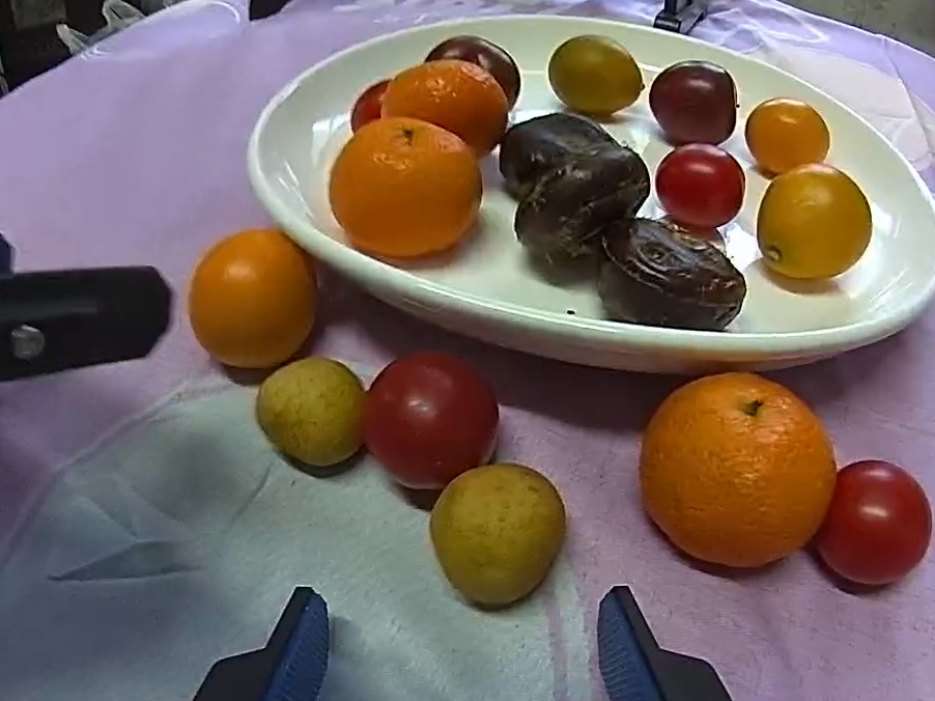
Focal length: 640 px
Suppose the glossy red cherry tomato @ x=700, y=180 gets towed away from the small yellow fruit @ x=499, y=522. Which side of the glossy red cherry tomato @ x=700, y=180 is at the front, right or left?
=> Right.
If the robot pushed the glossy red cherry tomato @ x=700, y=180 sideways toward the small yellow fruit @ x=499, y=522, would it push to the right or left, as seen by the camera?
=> Left.
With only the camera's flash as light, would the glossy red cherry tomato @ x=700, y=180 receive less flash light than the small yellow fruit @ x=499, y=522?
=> Yes.
